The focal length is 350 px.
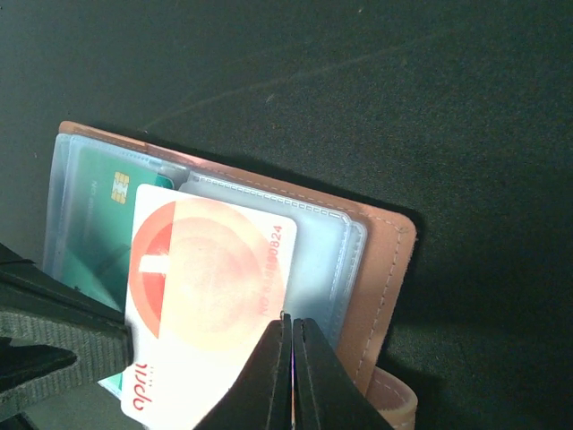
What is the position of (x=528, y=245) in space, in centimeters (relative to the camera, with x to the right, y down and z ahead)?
(5.4, 0.7, 7.6)

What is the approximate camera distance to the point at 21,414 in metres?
0.191

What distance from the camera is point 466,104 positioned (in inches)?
3.26

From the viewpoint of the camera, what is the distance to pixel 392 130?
91 mm

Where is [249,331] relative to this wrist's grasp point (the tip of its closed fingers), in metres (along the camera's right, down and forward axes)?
(-0.012, 0.000, 0.005)

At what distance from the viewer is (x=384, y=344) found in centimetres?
9.2

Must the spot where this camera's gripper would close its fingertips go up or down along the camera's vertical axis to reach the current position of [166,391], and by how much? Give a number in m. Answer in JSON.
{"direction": "down", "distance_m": 0.025}

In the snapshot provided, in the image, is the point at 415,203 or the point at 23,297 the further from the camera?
the point at 23,297

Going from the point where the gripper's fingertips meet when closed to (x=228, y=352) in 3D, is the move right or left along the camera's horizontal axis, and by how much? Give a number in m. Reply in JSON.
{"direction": "left", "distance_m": 0.019}

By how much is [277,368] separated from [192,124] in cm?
9.2

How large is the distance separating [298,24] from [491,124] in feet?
0.204

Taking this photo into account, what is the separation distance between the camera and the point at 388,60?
92 millimetres

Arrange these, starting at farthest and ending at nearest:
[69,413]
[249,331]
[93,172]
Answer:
[69,413] > [93,172] > [249,331]

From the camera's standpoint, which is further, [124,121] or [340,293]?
[124,121]

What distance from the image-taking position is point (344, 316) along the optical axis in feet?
0.300

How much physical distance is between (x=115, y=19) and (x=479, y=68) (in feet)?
0.483

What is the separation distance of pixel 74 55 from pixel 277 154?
12.7 centimetres

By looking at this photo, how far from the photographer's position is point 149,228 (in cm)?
11.3

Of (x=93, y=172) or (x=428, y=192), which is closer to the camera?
(x=428, y=192)

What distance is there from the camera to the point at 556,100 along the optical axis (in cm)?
7.4

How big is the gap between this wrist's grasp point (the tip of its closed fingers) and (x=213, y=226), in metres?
0.039

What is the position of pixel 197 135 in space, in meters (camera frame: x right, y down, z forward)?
(-0.031, -0.029, 0.126)

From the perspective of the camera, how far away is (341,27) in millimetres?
99

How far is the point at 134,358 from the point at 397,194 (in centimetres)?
10.2

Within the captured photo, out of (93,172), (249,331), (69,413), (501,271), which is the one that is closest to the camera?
(501,271)

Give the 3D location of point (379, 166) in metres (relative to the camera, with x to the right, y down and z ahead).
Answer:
(0.026, -0.013, 0.093)

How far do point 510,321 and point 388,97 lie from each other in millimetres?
62
